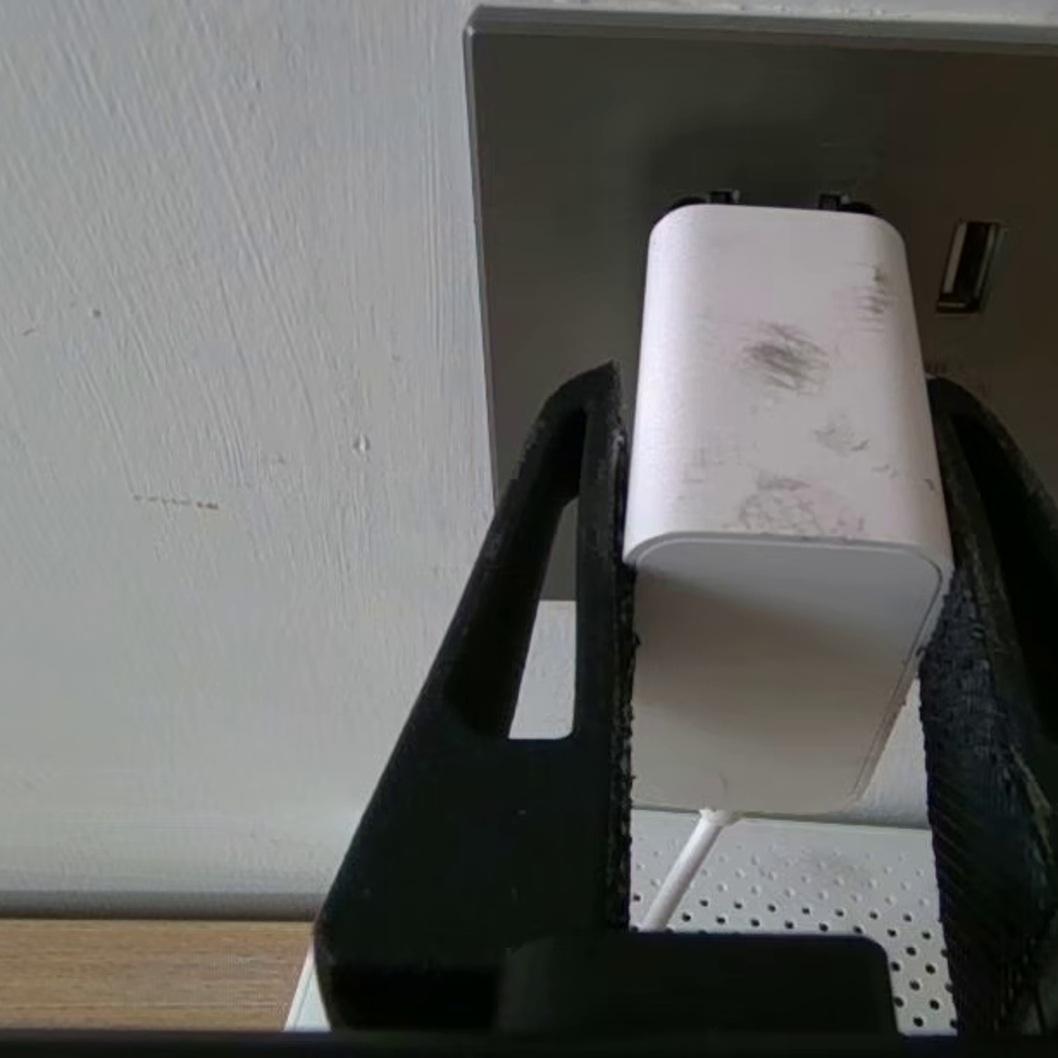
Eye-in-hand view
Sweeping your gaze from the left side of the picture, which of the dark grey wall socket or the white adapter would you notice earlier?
The white adapter
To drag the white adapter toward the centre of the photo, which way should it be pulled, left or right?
Left
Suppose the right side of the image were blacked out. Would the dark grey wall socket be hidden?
Yes
